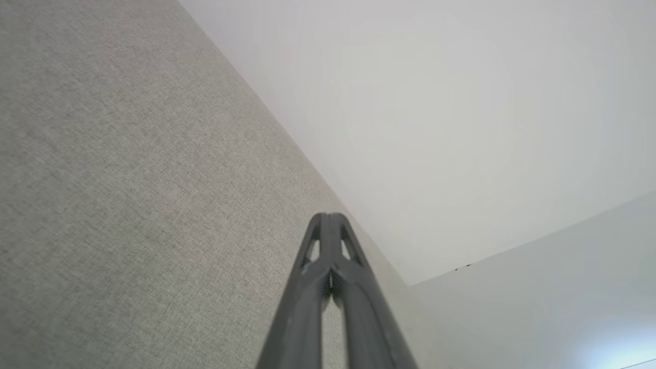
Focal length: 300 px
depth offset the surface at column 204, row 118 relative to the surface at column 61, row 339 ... 6.1in
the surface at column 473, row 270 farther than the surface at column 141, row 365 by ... 27.7in
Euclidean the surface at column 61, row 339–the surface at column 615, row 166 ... 37.0in
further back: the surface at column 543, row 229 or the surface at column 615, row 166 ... the surface at column 543, row 229
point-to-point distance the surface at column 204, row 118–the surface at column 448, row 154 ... 21.4in
